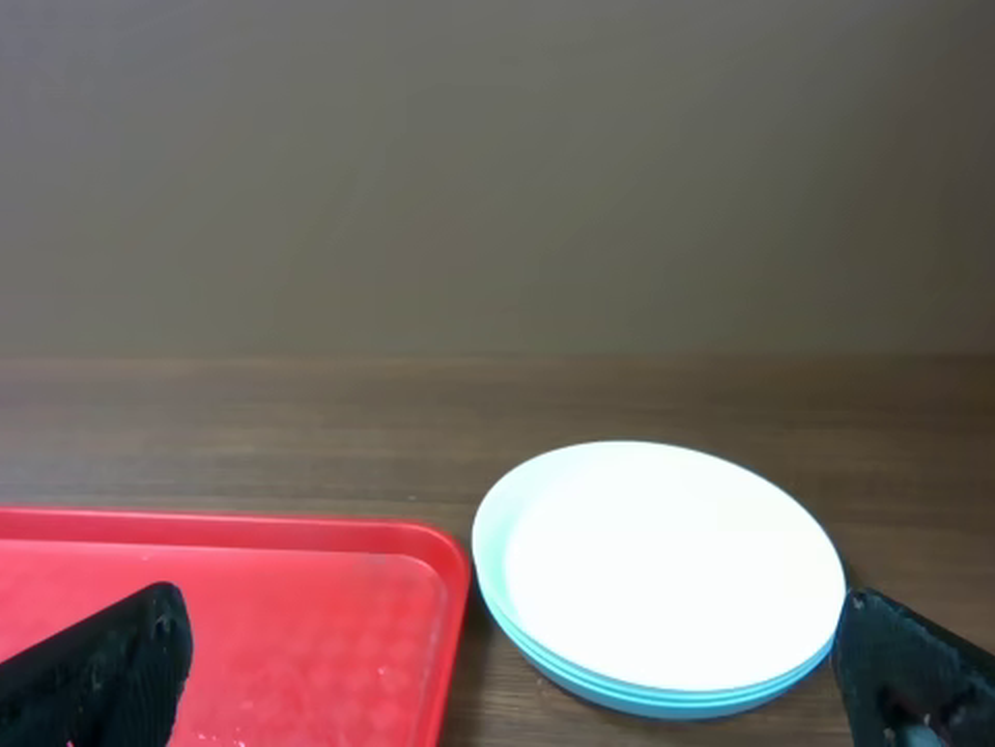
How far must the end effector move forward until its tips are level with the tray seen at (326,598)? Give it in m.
Something like 0.200 m.
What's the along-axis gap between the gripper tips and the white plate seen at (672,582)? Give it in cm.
It's 20.4 cm.
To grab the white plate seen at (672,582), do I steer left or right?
Right!
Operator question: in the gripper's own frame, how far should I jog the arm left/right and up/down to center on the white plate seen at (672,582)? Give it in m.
It's 0.083 m to the right and 0.176 m down.
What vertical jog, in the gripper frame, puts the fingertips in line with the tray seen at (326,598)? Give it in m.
For the arm to point straight at the tray seen at (326,598), its up/down shift in the gripper's frame is 0.185 m down.
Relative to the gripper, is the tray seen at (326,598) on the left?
yes
